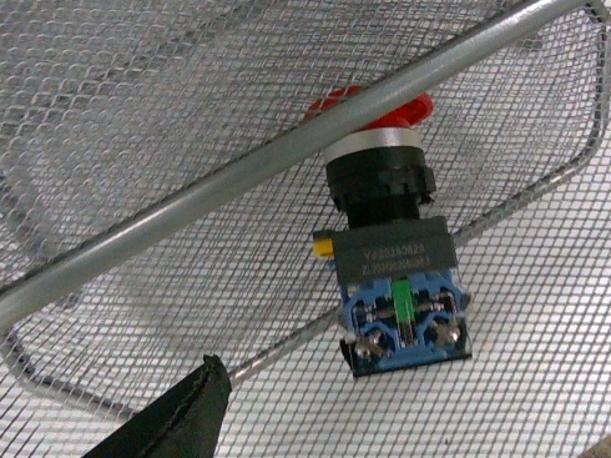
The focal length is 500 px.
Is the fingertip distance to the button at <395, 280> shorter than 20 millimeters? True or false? false
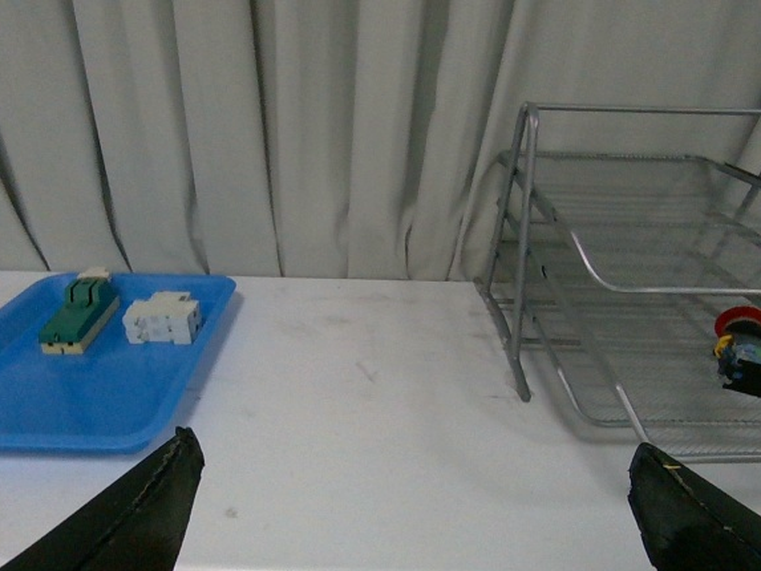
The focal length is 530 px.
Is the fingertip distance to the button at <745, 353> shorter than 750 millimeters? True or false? true
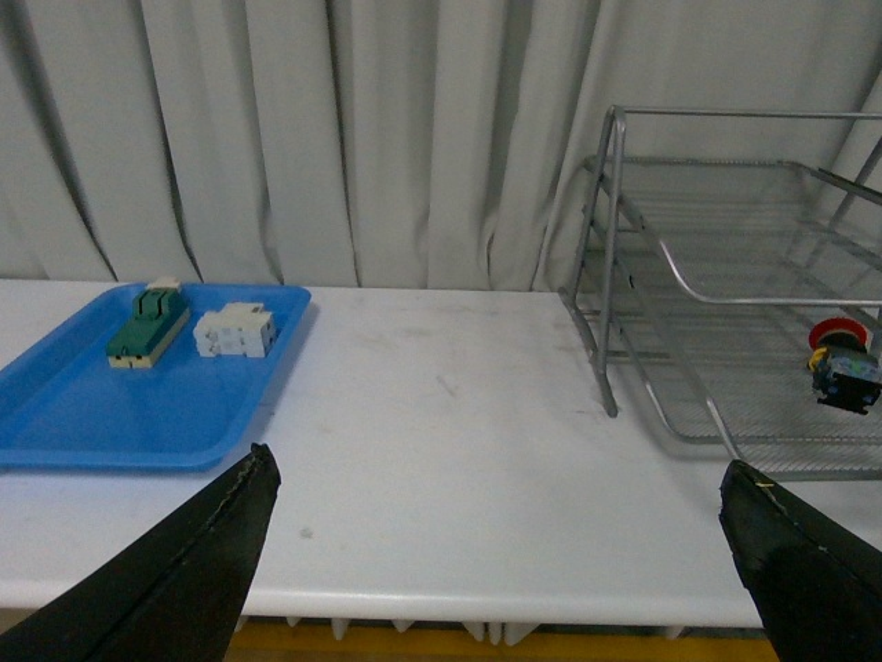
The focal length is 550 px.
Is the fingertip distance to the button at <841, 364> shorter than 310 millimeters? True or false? false
